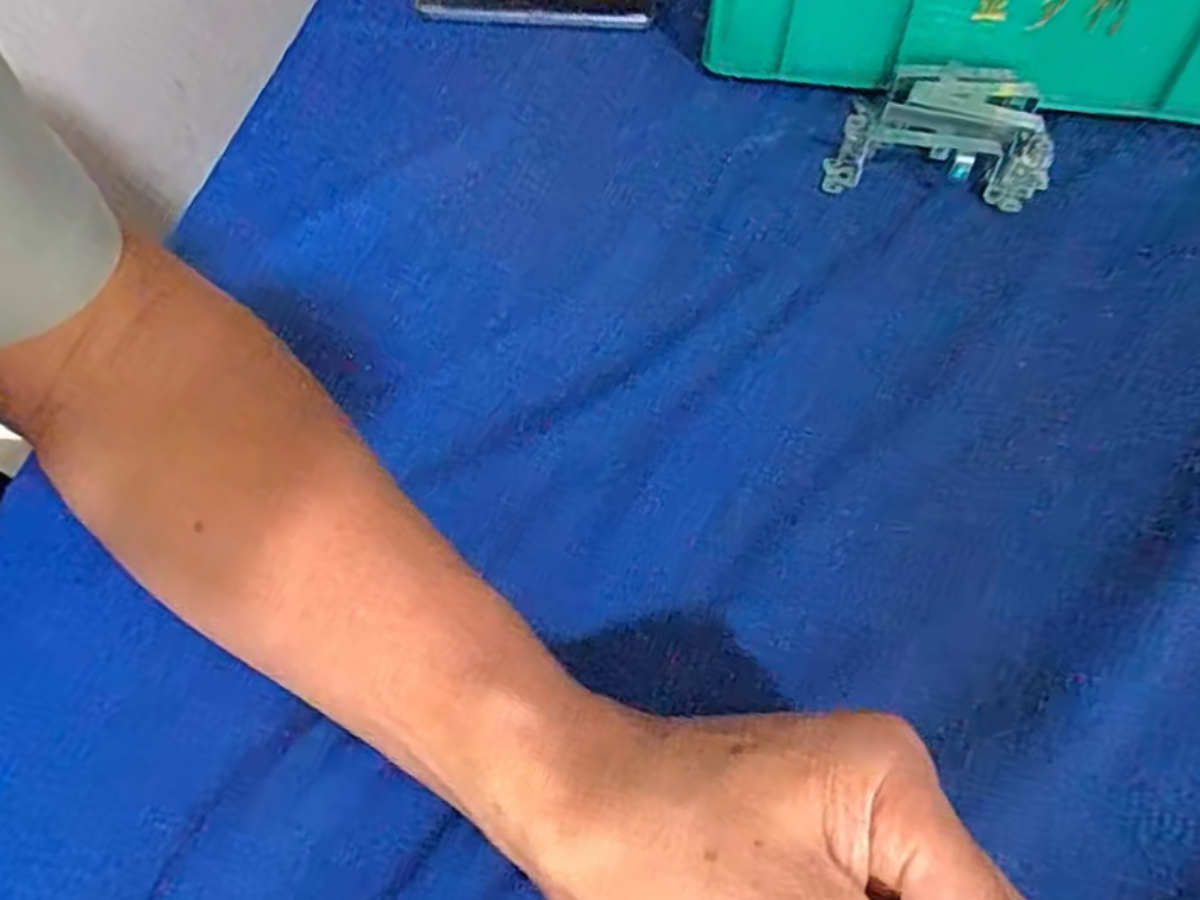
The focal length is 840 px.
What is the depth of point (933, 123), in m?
0.461
